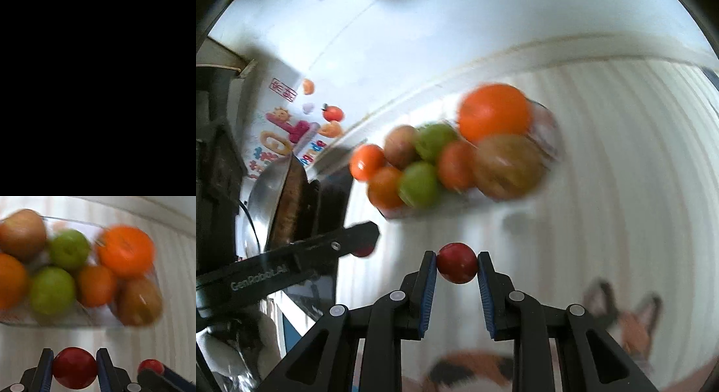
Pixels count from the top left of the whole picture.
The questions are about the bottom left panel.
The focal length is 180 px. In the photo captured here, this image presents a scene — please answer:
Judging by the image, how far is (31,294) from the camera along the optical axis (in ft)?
0.589

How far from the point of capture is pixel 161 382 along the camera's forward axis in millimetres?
127

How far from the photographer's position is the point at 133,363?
0.254m

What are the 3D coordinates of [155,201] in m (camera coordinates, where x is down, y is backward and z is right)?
(-0.199, -0.343, 0.128)

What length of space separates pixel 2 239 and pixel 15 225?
0.021m

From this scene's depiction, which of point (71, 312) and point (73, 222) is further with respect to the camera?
point (73, 222)

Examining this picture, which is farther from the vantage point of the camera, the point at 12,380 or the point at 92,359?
the point at 12,380

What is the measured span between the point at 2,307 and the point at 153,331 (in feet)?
0.753

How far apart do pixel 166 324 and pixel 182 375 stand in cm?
10.2

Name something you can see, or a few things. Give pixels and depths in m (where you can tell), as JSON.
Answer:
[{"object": "glass dish", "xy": [19, 320]}, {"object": "small dark red fruit", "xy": [74, 368], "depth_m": 0.104}]

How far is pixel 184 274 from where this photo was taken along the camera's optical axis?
1.215 ft

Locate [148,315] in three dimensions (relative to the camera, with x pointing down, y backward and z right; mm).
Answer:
(24, -208, 60)

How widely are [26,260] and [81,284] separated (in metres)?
0.071

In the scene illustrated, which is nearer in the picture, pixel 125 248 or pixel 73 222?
pixel 125 248

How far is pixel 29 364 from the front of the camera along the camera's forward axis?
0.642 feet

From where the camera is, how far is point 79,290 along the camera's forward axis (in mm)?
207

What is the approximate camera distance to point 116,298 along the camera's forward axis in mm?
218

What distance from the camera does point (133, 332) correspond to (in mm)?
269
